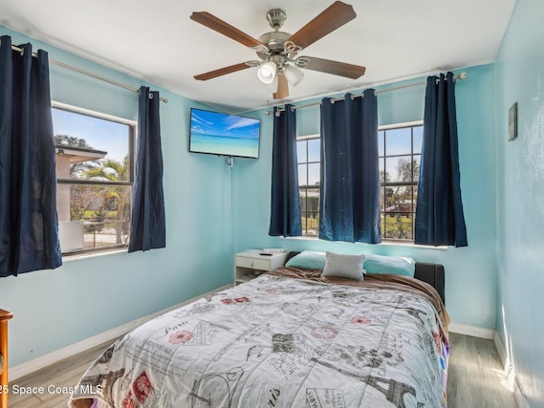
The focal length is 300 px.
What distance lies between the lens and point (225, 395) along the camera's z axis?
122 centimetres

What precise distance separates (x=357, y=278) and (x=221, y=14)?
7.70 ft

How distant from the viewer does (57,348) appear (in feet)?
8.14

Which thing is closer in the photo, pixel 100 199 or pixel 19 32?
pixel 19 32

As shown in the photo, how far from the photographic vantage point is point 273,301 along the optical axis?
2147 mm

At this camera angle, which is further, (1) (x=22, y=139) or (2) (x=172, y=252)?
(2) (x=172, y=252)

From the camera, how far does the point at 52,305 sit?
96.8 inches

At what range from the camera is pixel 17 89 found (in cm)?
223

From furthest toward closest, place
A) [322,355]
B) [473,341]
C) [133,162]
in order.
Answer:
1. [133,162]
2. [473,341]
3. [322,355]

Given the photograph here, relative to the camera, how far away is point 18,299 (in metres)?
2.28

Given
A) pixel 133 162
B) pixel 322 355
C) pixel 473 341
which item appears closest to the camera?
pixel 322 355

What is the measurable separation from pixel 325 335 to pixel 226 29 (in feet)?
5.85

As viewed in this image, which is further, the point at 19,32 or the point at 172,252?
the point at 172,252

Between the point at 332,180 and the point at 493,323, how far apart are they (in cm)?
206

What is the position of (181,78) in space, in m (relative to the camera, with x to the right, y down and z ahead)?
(-0.95, -1.31, 3.12)

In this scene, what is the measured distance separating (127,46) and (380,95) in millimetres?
2494

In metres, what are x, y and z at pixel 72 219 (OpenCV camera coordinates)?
(-1.79, 0.14, 2.71)

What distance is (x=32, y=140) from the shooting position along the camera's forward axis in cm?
228

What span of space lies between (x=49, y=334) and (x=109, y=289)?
0.55 metres

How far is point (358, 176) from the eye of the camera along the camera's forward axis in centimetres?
322

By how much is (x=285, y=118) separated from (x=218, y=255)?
6.71 ft

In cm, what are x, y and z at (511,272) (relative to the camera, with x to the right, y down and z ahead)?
(172, 50, 209)

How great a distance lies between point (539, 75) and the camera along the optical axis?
4.75 ft
